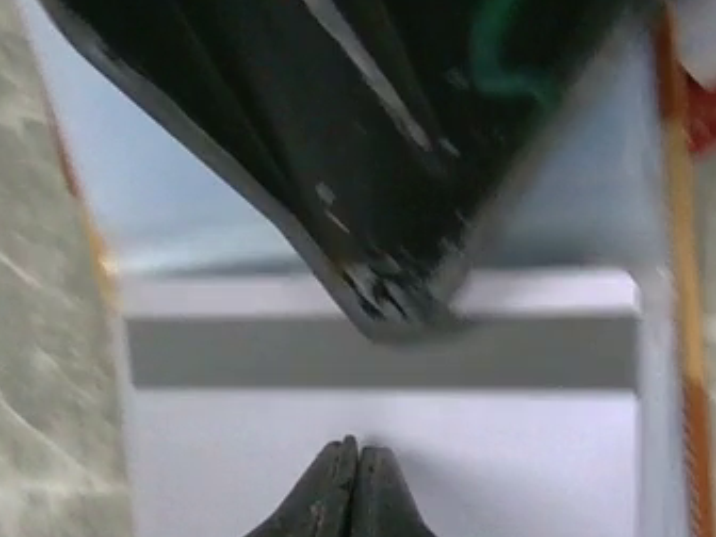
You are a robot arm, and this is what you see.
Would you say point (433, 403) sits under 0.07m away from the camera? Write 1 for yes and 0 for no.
0
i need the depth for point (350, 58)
0.106m.
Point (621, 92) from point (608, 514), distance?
0.065m.
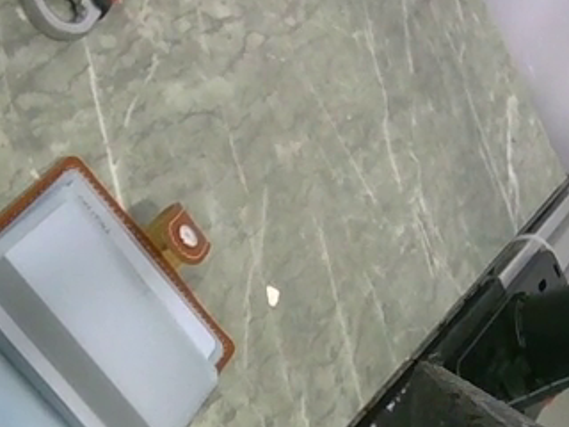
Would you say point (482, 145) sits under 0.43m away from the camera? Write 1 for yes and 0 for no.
0
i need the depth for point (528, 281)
0.549m.
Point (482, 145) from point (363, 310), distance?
0.233m.
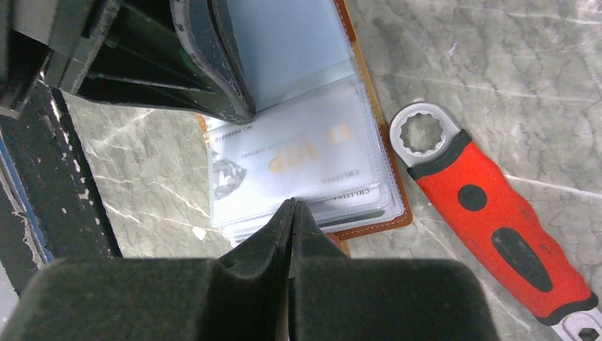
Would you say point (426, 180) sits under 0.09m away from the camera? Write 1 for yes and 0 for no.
0
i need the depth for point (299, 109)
0.159m.
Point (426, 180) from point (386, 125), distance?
0.035m.
